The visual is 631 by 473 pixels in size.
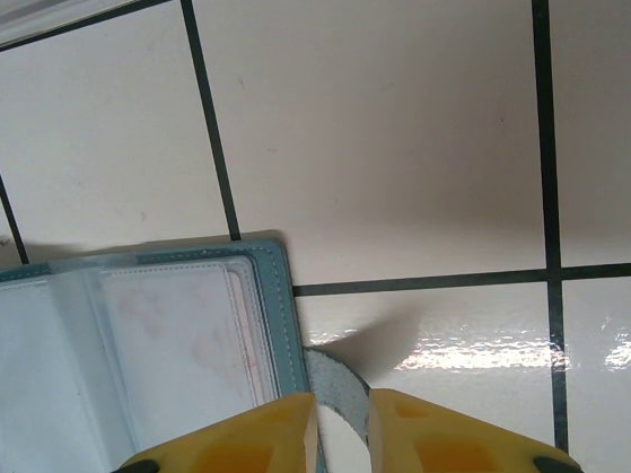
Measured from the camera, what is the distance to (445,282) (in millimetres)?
137

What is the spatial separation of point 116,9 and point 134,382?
0.434ft

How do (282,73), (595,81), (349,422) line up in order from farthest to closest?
(349,422), (282,73), (595,81)

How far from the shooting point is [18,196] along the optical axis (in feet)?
0.59

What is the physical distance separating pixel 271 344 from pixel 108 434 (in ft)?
0.27

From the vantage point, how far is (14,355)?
176 mm

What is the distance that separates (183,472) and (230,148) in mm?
107

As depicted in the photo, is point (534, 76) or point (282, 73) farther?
point (282, 73)

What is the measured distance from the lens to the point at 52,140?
0.17 metres

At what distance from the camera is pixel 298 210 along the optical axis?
14.6 centimetres

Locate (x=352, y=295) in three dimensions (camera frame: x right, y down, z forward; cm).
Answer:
(1.2, 2.0, 14.7)

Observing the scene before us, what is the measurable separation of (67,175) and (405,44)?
0.13 meters

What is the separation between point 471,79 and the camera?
121 millimetres

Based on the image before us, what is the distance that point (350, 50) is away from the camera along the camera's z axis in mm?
130

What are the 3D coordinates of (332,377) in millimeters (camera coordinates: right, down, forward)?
(6, 50, 155)

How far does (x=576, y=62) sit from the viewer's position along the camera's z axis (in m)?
0.11

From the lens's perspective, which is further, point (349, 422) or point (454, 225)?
point (349, 422)

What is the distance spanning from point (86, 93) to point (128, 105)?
0.02 meters

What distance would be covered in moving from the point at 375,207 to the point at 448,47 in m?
0.05

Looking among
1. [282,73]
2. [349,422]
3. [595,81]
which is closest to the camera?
[595,81]

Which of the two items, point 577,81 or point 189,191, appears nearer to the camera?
point 577,81

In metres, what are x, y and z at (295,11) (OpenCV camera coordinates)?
(-0.006, -0.065, 0.132)

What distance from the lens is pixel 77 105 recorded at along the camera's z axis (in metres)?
0.16
